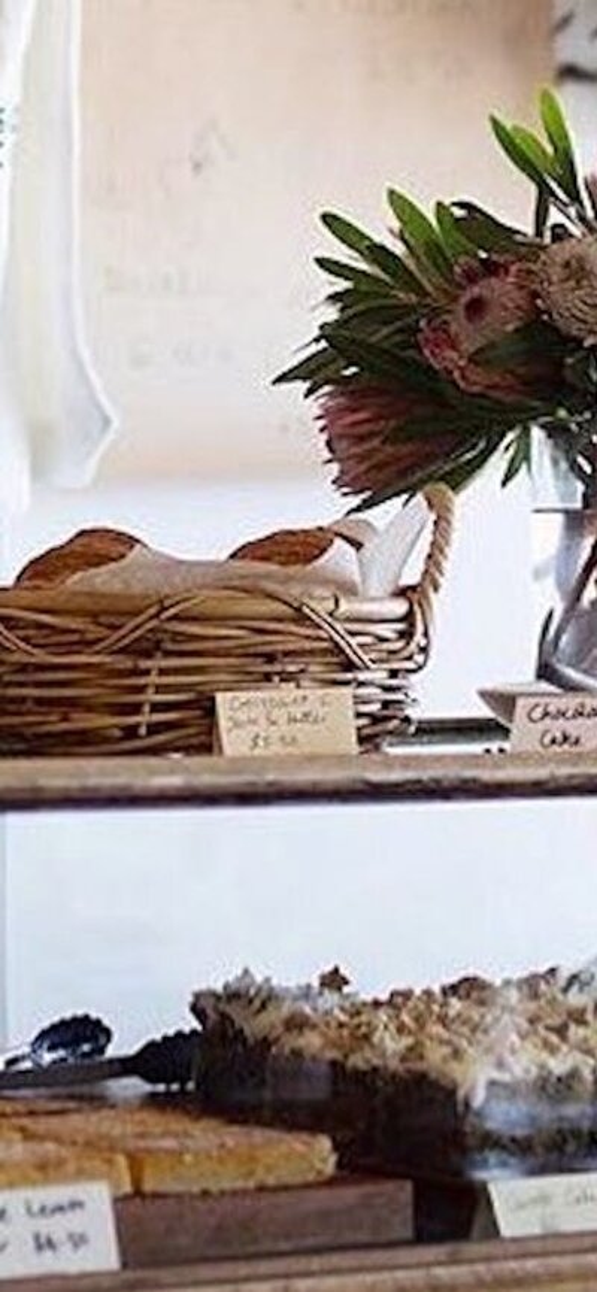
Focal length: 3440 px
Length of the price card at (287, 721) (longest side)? 0.08 metres.
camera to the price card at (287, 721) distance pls 1.99 metres.
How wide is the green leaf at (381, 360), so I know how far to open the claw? 0.02 metres.
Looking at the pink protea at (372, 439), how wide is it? 0.07 metres.
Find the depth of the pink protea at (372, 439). 2.26 metres.
